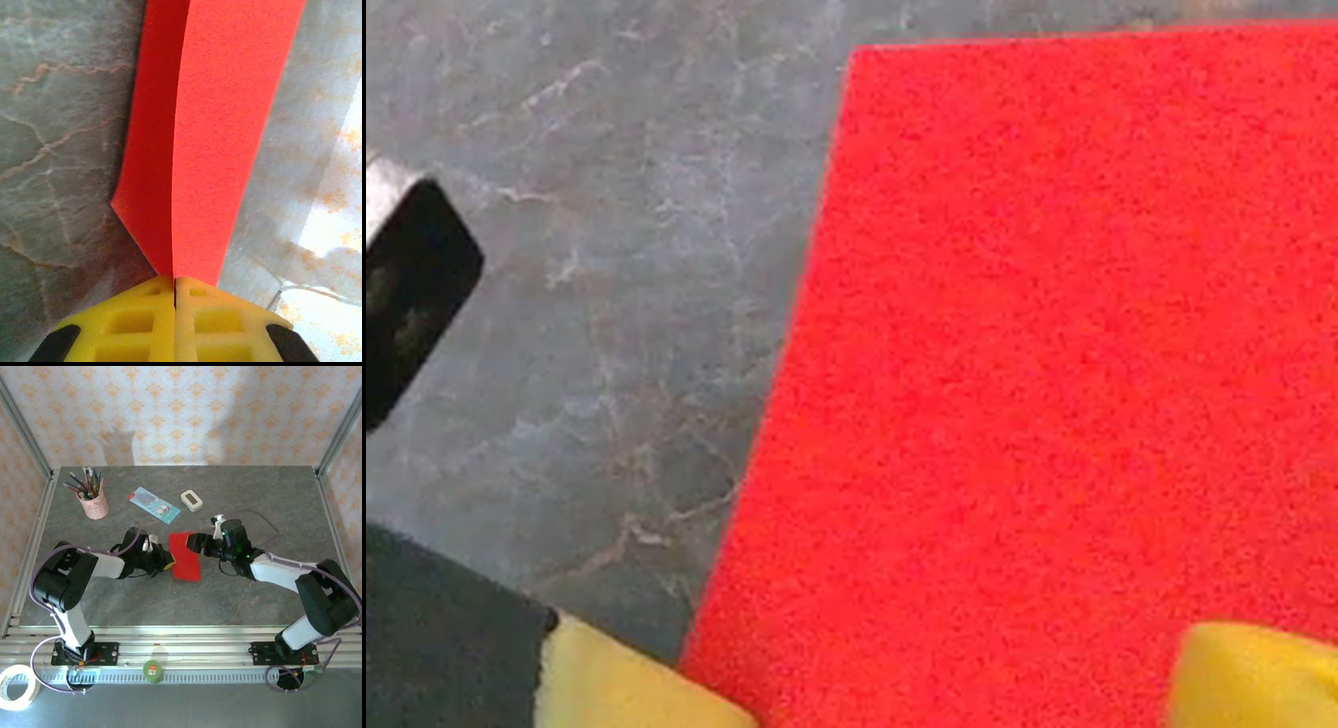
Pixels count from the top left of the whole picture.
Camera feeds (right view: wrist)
What is the true 3D distance from the surface at [1007, 235] to the surface at [1137, 419]? Measure in centimetres. Reply in plain English.
Answer:
roughly 4.0 cm
Compute the norm of the vector from the surface at [677, 544] to the surface at [1022, 353]. Measure in centimetres. Reply in plain English.
Answer:
8.3 cm
the depth at the surface at [789, 512]? Measure in centimetres. Reply in plain English.
Answer:
22.5 cm or so.
In this picture, how far from the camera is the surface at [1007, 235]? Measure in centimetres. Reply in plain English.
Answer:
21.3 cm, roughly.
From the camera's point of view, which is nearer: the surface at [677, 544] or the surface at [1081, 183]? Reply in plain English.
Answer:
I'd say the surface at [1081, 183].
